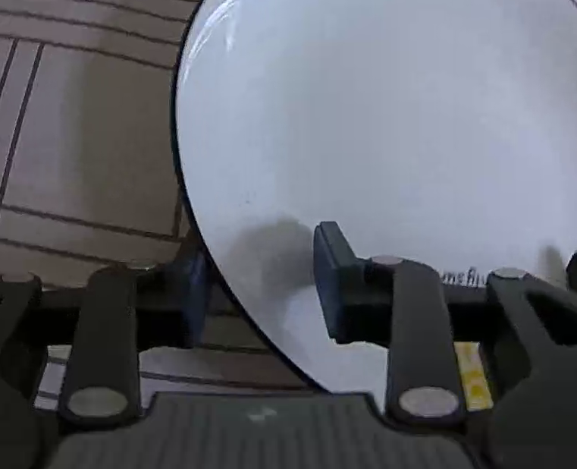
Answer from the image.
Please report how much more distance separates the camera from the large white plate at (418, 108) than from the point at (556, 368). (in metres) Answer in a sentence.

My estimate is 0.142 meters.

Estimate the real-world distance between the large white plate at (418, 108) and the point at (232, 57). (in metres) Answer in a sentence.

The distance is about 0.076 meters.

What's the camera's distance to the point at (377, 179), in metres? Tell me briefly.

0.194 meters from the camera.

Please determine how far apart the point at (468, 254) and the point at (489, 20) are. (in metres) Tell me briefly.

About 0.107 meters.

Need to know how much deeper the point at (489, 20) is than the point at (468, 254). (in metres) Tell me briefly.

By about 0.030 meters.

